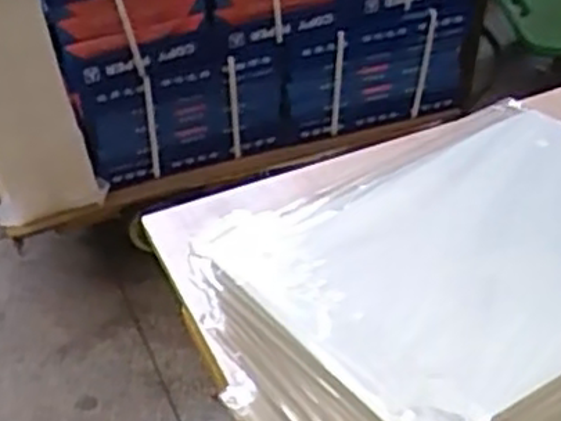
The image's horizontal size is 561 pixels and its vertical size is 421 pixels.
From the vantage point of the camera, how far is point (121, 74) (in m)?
1.784

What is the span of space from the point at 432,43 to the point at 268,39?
0.374 m

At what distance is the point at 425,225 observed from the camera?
508 mm

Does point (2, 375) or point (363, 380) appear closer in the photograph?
point (363, 380)

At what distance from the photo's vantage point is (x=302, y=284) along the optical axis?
47.8 cm

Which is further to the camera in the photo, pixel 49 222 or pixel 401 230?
pixel 49 222

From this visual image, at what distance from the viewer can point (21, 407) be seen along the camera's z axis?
1.734 metres

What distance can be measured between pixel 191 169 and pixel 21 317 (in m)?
0.495

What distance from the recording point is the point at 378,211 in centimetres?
52.6

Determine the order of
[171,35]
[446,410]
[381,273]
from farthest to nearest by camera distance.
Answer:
[171,35] → [381,273] → [446,410]

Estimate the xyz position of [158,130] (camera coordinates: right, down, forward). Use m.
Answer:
(-0.255, -0.165, 1.866)

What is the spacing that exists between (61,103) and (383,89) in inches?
27.49

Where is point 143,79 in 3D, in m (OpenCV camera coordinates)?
(-0.275, -0.259, 1.792)

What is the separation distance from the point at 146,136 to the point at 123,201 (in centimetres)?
14.5

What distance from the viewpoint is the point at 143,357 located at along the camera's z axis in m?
1.792

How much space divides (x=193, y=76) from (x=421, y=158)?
1.321 m

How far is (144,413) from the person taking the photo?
1.673 meters

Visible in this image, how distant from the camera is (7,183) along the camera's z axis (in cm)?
189.2

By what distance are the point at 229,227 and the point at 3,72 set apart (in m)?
1.339

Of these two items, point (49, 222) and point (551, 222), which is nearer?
point (551, 222)

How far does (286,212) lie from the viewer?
0.551 meters

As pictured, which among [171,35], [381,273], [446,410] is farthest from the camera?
[171,35]

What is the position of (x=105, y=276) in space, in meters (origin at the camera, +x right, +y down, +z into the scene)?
(-0.397, 0.150, 1.994)
